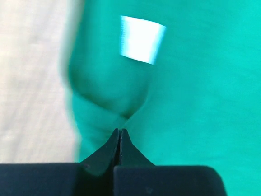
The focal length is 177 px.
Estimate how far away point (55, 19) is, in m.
0.165
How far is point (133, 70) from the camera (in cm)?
17.2
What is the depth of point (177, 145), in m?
0.192
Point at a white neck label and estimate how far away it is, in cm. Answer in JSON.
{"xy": [141, 40], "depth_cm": 16.0}
